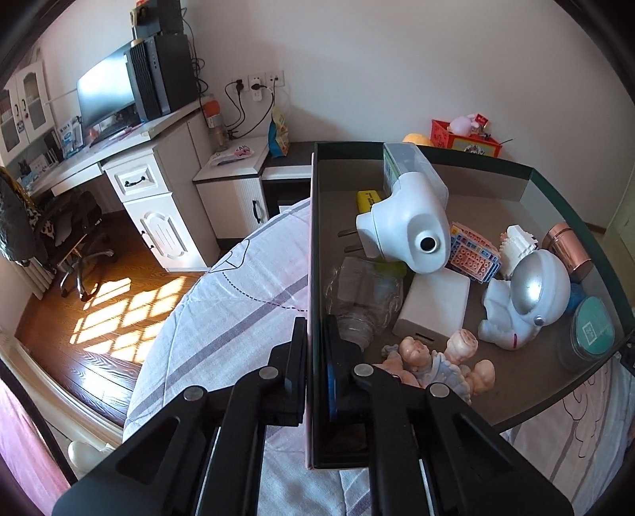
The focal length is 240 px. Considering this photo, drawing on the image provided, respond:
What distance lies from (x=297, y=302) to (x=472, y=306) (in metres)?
0.124

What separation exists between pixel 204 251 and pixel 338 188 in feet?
3.223

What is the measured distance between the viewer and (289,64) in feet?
2.762

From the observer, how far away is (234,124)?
105.0cm

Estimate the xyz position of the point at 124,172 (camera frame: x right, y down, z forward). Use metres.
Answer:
(-0.714, -0.337, 0.677)

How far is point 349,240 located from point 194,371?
0.142 meters

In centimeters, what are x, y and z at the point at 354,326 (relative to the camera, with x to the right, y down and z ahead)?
(2.2, 3.4, 12.6)

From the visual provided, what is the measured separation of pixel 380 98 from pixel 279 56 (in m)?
0.513

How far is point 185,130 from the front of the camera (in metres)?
0.788

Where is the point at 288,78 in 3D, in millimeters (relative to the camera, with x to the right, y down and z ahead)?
(-109, -846, 898)

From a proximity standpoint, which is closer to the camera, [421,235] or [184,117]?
[421,235]

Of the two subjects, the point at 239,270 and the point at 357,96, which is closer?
the point at 239,270

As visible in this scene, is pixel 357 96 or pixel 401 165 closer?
pixel 401 165

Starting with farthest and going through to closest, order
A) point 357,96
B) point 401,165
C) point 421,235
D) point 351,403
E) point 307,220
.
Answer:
1. point 357,96
2. point 307,220
3. point 401,165
4. point 421,235
5. point 351,403

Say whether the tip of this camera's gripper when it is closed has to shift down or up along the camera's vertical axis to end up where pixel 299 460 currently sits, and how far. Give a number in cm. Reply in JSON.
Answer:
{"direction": "down", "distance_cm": 6.9}

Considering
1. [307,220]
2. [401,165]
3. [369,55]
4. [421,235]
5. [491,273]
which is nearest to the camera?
[421,235]

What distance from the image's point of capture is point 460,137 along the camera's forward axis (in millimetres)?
850

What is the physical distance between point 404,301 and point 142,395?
18.5 centimetres

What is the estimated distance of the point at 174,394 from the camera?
11.8 centimetres

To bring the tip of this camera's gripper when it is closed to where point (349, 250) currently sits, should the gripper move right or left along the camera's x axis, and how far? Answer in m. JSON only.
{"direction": "right", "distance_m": 0.026}

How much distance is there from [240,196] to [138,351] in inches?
33.17

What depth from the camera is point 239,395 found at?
63 mm

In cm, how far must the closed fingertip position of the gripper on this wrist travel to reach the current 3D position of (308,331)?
3.5

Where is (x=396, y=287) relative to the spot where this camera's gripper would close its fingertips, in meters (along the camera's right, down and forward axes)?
(0.051, -0.019, 0.011)

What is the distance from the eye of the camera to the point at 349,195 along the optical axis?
23.5 centimetres

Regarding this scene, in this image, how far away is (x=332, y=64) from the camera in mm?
840

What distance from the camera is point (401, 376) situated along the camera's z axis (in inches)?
3.68
